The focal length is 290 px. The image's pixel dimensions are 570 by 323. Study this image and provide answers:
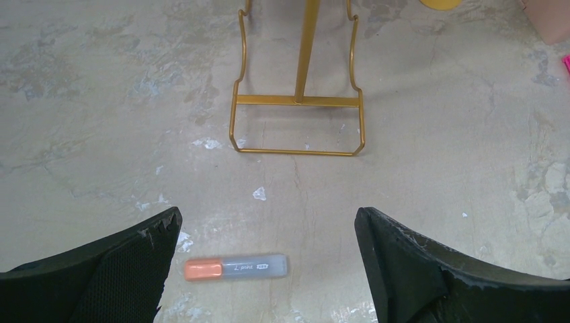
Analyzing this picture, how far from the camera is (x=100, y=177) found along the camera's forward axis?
0.365 m

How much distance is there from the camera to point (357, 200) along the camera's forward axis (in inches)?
14.04

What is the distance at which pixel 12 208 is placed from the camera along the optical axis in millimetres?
357

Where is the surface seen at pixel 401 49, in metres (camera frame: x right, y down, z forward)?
(0.158, -0.161, 0.404)

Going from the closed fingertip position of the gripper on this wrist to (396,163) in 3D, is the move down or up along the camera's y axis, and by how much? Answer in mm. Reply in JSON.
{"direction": "up", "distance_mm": 26}

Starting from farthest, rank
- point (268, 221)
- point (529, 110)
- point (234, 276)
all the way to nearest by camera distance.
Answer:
1. point (529, 110)
2. point (268, 221)
3. point (234, 276)

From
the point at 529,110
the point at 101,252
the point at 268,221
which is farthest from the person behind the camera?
the point at 529,110

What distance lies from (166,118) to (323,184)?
0.734 ft

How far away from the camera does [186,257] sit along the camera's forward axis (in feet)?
1.124

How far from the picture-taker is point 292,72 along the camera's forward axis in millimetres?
397

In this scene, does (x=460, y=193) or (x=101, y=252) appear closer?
(x=101, y=252)

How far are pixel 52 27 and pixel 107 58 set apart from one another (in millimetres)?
103

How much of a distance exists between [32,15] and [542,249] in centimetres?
75.7

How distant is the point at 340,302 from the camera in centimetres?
33.1

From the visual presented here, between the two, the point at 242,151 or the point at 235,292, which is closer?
the point at 235,292

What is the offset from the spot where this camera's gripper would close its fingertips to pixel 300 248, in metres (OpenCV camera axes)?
(0.021, 0.075, 0.196)

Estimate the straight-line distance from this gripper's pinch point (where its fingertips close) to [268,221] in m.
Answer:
0.209

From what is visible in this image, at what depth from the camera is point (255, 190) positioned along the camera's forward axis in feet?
1.181

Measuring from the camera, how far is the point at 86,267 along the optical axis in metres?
0.079

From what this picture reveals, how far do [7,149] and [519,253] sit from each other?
658 mm

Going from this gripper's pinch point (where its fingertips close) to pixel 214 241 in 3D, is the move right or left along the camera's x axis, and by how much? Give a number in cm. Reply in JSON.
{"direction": "left", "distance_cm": 8.2}

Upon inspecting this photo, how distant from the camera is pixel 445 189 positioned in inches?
14.13

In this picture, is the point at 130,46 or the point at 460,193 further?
the point at 130,46

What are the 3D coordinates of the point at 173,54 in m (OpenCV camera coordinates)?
(-0.163, -0.154, 0.404)

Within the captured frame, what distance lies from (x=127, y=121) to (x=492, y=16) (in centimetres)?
53.6

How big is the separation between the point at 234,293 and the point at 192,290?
5.0 cm

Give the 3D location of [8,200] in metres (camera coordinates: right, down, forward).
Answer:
(-0.353, 0.046, 0.359)
